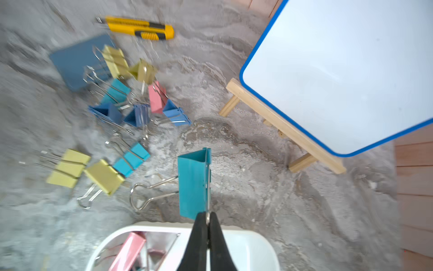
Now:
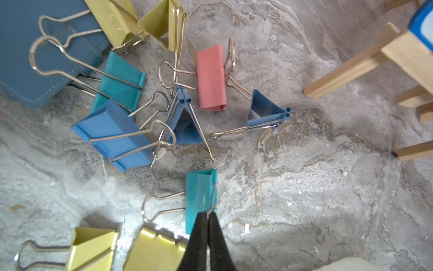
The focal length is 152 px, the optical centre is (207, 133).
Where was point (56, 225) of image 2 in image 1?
[63, 145]
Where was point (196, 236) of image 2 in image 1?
on the gripper
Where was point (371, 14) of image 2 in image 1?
hidden
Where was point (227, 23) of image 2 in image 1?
[178, 71]
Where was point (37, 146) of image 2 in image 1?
[69, 108]
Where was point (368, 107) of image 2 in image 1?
[269, 131]
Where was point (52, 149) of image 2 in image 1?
[74, 111]
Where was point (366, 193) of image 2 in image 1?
[260, 188]
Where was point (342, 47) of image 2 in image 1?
hidden
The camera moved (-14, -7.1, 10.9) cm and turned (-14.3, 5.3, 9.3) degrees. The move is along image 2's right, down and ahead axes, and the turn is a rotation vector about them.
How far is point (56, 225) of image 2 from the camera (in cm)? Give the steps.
Match in image 1: (63, 145)
Lens distortion: small, but non-square pixels can throw off triangulation
Depth ≈ 12.5 cm
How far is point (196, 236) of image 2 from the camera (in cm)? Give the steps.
Match in image 1: it moves with the camera, so can't triangulate
Depth ≈ 7.2 cm
